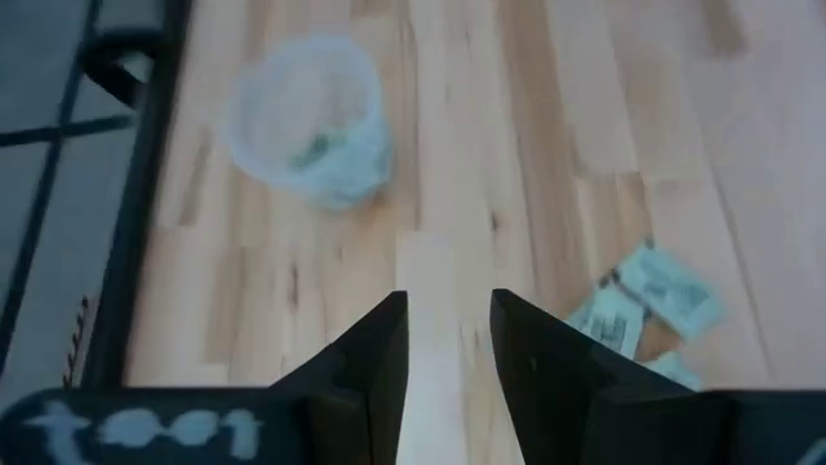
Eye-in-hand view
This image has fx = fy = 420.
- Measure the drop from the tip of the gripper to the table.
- 176 millimeters.
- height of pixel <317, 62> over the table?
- 82 millimeters.
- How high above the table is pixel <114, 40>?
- 35 millimeters.
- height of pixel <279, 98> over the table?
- 72 millimeters.
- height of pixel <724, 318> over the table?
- 0 millimeters.
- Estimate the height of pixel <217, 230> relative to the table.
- 0 millimeters.
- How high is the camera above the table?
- 286 millimeters.
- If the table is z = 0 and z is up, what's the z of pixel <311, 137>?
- 17 millimeters.
